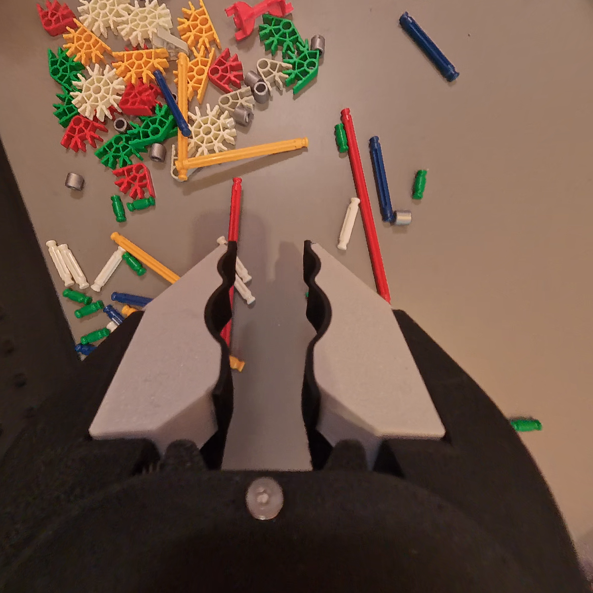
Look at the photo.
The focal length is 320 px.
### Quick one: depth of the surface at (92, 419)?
roughly 6 centimetres

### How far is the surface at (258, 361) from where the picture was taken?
roughly 20 centimetres

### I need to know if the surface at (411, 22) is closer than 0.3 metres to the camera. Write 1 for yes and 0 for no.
1

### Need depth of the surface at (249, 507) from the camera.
roughly 5 centimetres

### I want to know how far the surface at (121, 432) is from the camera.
roughly 6 centimetres

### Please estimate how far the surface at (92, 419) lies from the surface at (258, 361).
roughly 14 centimetres

